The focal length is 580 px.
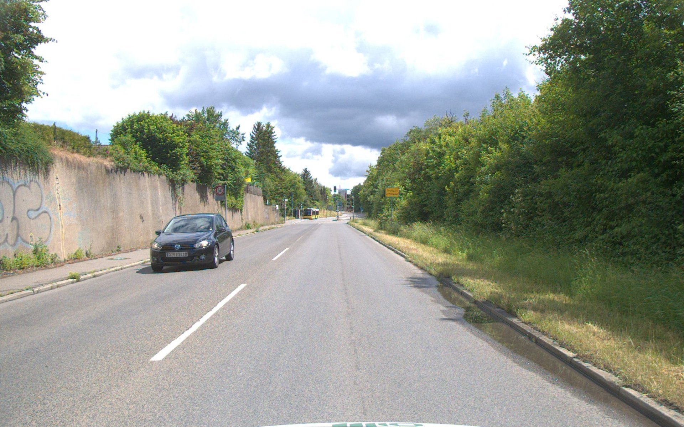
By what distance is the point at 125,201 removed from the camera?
77.3 feet

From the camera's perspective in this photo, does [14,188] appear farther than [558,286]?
Yes

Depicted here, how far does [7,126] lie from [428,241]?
17784 millimetres

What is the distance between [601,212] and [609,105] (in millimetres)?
3126

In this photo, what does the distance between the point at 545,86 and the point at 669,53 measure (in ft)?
24.7

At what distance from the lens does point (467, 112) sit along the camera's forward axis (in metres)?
56.8

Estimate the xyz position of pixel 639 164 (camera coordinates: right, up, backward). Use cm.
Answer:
(626, 94, -1233)

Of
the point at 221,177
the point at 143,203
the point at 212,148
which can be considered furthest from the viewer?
the point at 221,177

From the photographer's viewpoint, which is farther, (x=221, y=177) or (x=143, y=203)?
(x=221, y=177)

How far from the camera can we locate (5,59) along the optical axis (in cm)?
1385

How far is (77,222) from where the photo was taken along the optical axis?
62.2 ft

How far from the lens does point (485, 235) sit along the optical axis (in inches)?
933

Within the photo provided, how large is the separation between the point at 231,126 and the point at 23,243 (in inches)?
1242

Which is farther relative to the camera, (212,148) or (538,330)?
(212,148)

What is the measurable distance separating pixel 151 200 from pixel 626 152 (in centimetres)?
2117

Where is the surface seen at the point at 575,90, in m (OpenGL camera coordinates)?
(5.39, 2.71, -13.62)

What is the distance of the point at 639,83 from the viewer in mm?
11499

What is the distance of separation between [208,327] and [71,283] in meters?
7.34

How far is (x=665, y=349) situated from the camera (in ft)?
20.5

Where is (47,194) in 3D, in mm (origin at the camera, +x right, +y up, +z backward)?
(-8933, 450, -17104)

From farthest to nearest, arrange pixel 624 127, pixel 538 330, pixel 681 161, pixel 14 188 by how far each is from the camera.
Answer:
1. pixel 14 188
2. pixel 624 127
3. pixel 681 161
4. pixel 538 330

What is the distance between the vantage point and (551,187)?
15.8 meters

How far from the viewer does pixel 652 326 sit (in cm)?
770
